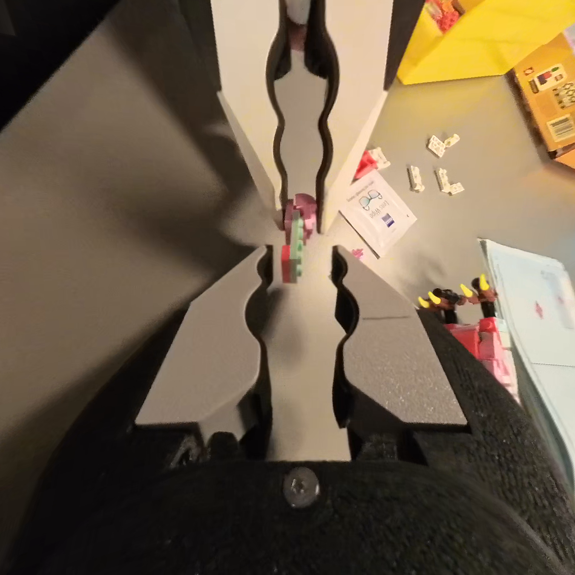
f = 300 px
In terms of distance to the camera, which is greater: the white sachet at (378, 213) or the table at (490, 149)?
the table
What distance separates the spot at (89, 176) from the camera in inches?
5.5 inches
Using depth, how far is the white sachet at (378, 213) from the table at (490, 149) in inches?
8.7 inches
Tell me the distance between the orange box at (560, 102) and the spot at (268, 10). Use inches.
18.3 inches
Tell me the distance from the viewpoint to the orange box at (560, 102). Use inches.
14.3 inches
What depth would a depth sensor at the camera report for the spot at (96, 43) in inches?
6.4 inches
How far do you reckon the spot at (89, 176) is from the spot at (91, 324) in inches?
2.7 inches
